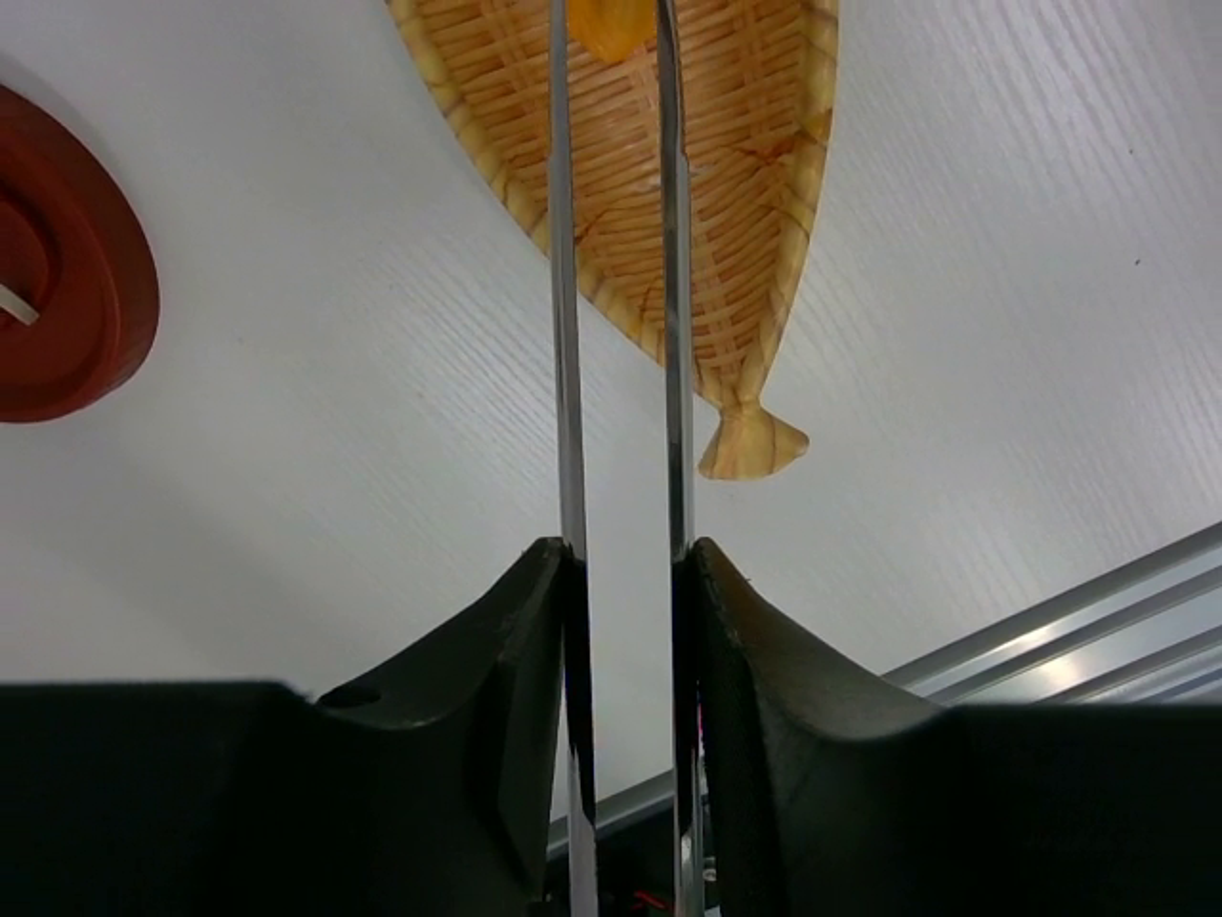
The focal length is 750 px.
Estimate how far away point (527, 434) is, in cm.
27.3
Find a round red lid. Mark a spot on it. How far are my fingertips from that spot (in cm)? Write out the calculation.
Where the fingertips would meet: at (625, 556), depth ≈ 14.9 cm
Round red lid: at (65, 289), depth ≈ 24.1 cm
Ahead = object depth - fingertip depth = 24.1 - 14.9 = 9.2 cm
Right of the fingertips ≈ -18.2 cm
Down from the fingertips ≈ -7.5 cm
Straight-line distance = √(ahead² + right² + down²) = √(9.2² + (-18.2)² + (-7.5)²) = 21.7 cm
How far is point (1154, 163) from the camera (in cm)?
21.5
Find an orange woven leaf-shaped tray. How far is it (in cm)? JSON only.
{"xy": [734, 172], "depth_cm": 20.6}
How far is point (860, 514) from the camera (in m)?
0.282
